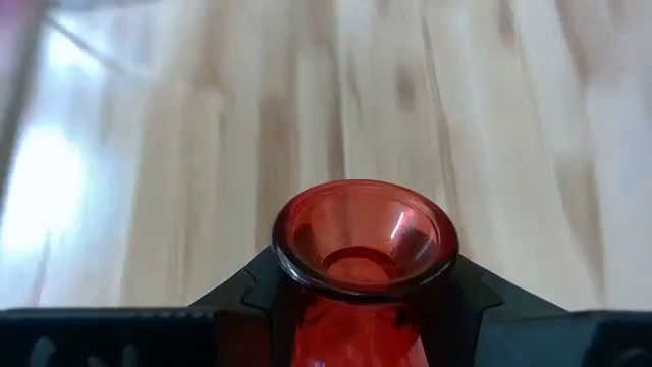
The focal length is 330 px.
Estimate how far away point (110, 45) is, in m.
0.405
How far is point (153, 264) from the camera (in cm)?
31.7
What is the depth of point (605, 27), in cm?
31.5
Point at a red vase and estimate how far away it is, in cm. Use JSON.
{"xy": [365, 238], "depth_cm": 9.8}
